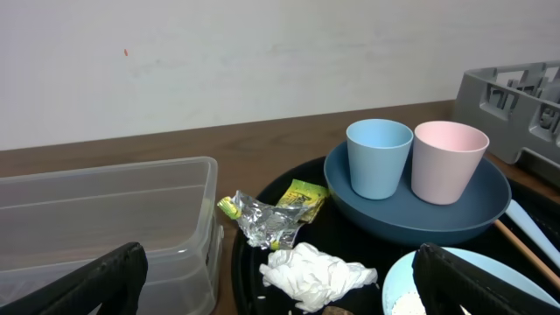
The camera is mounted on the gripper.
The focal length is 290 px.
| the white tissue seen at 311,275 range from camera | 25 cm |
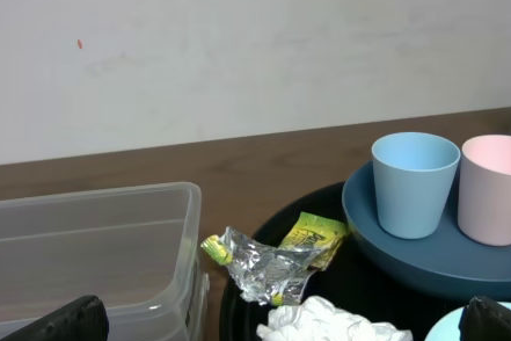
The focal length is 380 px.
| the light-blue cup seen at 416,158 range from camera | 36 cm |
